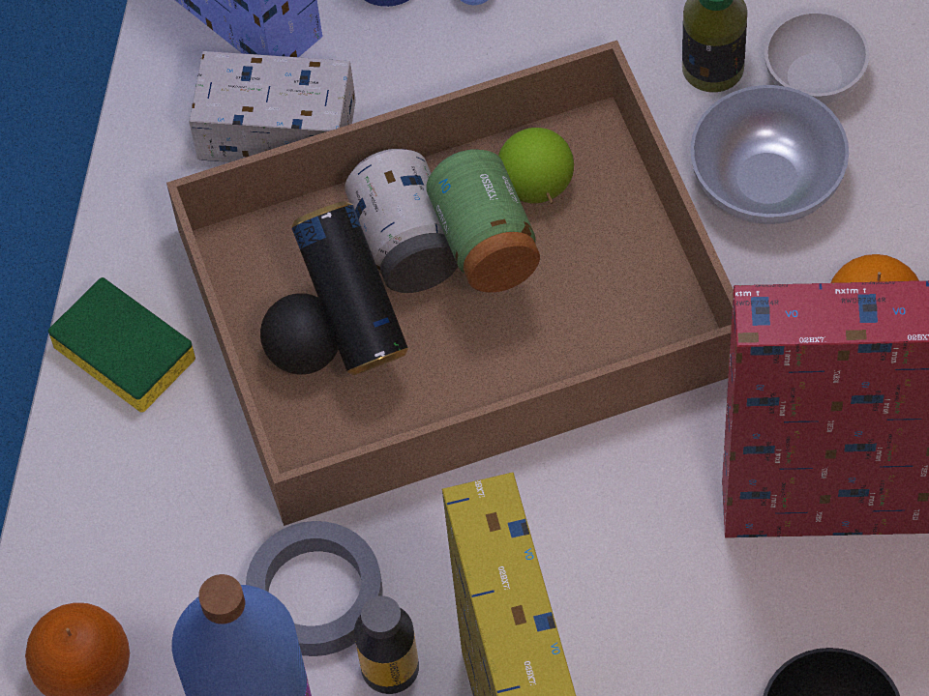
What is the depth value of the jar near [483, 220]?
237 centimeters

Camera-to-can near [349, 287] range?
237 centimeters

Calculate the distance from the jar near [483, 220] to point [417, 293].
13 centimeters

Point [591, 616] is less than 100 centimeters from camera, true? Write 1 for yes and 0 for no.
0

By what amount is point [766, 149] deeper than the bottle near [237, 644]?
50 centimeters

Point [786, 562] from the bottle near [237, 644], distance?
52 centimeters

